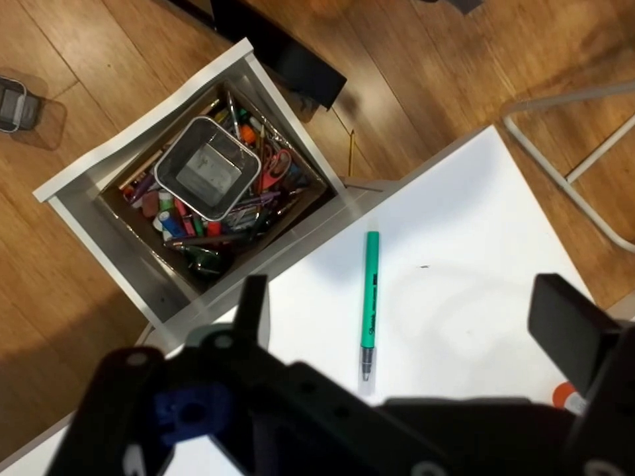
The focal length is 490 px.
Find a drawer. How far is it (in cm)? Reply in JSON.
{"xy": [159, 293], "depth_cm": 71.9}
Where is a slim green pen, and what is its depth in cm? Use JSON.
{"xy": [371, 272], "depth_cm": 38.3}
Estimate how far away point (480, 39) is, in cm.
110.8
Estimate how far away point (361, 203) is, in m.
0.50
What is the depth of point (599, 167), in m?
1.18
